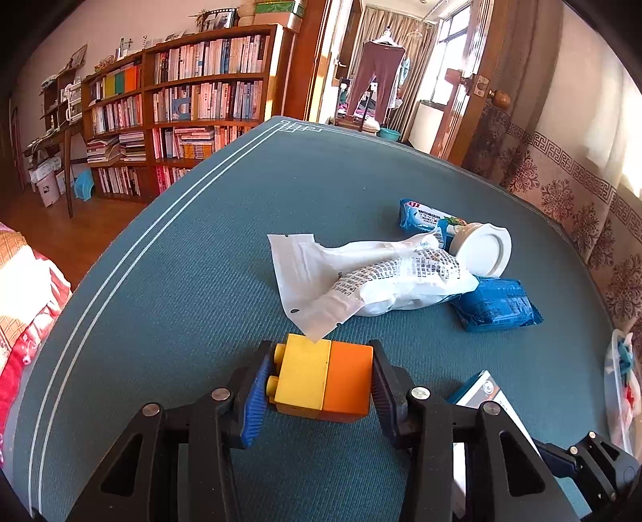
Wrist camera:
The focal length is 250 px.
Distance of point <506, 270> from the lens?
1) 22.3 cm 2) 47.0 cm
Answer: 1)
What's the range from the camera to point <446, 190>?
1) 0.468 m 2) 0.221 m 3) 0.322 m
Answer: 3)
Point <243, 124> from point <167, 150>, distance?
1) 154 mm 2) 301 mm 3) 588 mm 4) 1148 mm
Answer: 3)
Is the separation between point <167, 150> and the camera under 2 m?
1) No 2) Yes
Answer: 2)
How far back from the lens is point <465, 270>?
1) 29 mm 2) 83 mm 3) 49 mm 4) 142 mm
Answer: 4)
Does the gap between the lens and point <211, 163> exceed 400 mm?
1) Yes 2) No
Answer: 2)
